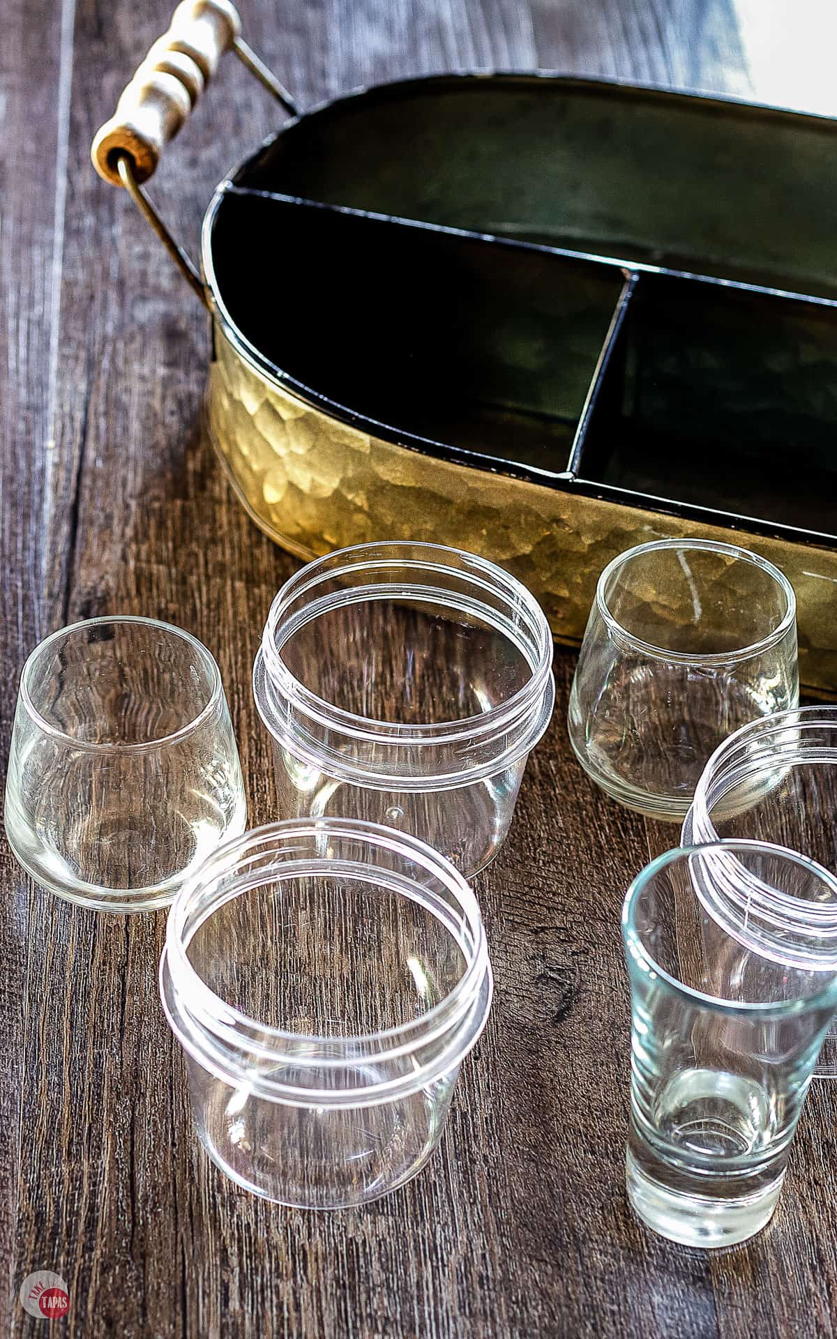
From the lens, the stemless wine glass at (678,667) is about 61.9 centimeters away.
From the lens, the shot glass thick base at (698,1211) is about 51.1 centimeters away.
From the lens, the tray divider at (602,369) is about 64.4 centimeters away.
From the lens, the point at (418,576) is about 62.7 centimeters away.
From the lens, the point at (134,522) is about 68.1 centimeters away.
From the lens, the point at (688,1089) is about 52.2 centimeters away.
